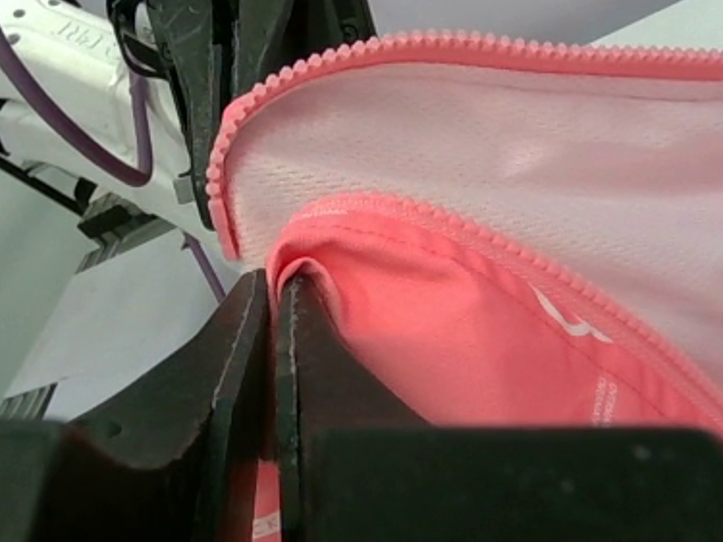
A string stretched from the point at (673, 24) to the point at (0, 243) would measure 2.445m.
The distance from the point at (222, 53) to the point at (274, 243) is 0.074m.
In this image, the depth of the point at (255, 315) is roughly 0.119m.
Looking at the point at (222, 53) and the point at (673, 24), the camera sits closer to the point at (222, 53).
